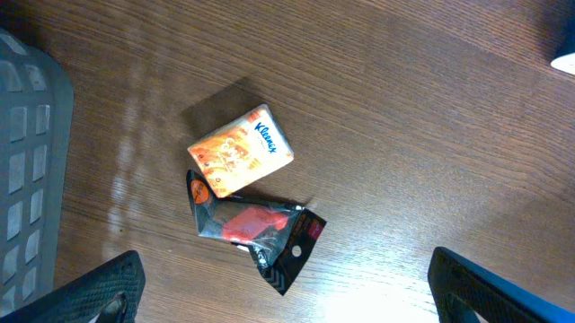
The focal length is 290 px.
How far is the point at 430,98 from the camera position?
26.5 cm

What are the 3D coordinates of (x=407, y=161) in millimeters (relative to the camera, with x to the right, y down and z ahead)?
(114, -1, 280)

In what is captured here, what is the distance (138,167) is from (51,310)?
23.4 centimetres

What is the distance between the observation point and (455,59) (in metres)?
0.26

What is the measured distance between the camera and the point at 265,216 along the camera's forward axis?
0.27m

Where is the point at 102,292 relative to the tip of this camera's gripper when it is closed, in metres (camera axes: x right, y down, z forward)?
(-0.047, 0.000, -0.020)

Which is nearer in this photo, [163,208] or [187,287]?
[163,208]

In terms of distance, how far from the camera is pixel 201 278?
1.006ft

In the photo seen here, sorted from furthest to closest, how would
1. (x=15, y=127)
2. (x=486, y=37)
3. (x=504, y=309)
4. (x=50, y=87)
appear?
(x=486, y=37) → (x=50, y=87) → (x=15, y=127) → (x=504, y=309)

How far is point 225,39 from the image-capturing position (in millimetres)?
248

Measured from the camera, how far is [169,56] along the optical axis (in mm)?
250

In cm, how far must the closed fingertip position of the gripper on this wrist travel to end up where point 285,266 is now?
19.2

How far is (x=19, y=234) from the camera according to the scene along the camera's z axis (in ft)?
0.70

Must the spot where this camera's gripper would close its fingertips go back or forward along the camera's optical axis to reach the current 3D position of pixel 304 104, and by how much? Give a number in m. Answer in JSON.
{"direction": "forward", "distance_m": 0.168}

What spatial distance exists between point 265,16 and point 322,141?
11.9 centimetres

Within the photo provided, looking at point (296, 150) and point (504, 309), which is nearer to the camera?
point (504, 309)

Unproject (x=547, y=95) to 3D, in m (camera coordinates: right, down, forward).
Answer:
(0.240, -0.062, 0.267)

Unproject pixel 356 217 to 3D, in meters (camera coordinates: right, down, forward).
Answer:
(0.068, 0.056, 0.293)

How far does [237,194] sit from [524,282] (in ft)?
1.07

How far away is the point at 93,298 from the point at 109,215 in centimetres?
25.1

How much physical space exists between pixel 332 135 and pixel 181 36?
0.16m

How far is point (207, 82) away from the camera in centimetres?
25.6

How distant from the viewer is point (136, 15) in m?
0.24

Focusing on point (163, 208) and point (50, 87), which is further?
point (163, 208)

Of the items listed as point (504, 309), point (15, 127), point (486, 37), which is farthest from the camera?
point (486, 37)

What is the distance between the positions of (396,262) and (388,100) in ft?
0.56

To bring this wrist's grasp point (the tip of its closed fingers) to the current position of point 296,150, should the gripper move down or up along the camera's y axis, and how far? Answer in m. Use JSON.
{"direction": "up", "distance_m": 0.045}
